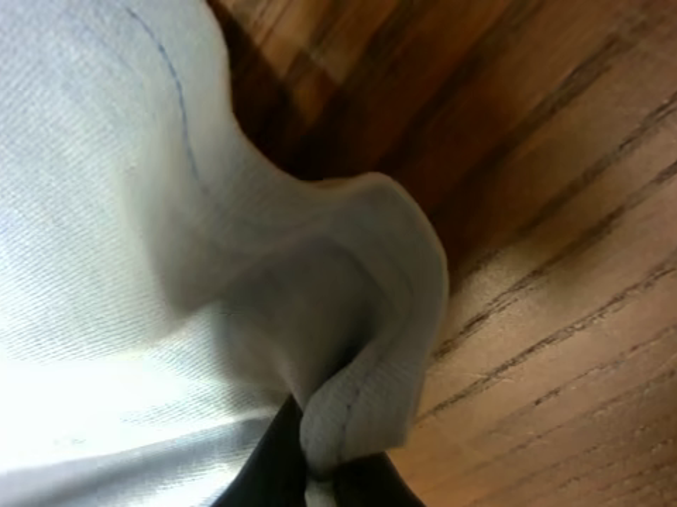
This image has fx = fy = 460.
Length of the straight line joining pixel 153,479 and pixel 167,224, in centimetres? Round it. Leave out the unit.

8

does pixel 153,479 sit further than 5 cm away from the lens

Yes

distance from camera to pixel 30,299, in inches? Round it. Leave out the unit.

3

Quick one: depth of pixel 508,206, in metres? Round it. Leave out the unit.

0.07

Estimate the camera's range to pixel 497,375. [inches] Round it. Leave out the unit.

3

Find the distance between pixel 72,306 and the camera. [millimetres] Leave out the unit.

86

